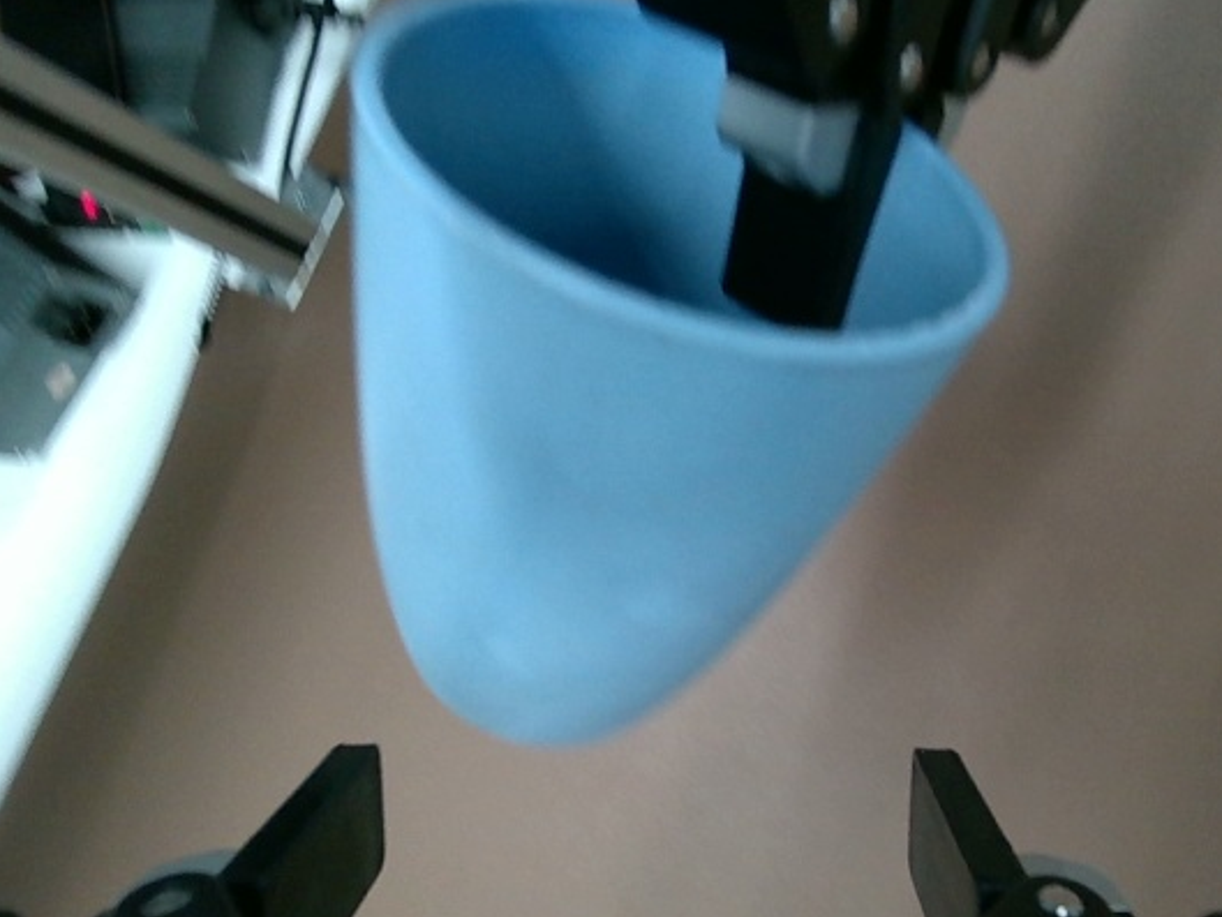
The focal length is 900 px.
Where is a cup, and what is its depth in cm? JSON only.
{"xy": [611, 456], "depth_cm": 15.0}
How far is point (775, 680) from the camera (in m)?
0.43
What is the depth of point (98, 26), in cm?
53.8
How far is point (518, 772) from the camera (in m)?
0.45
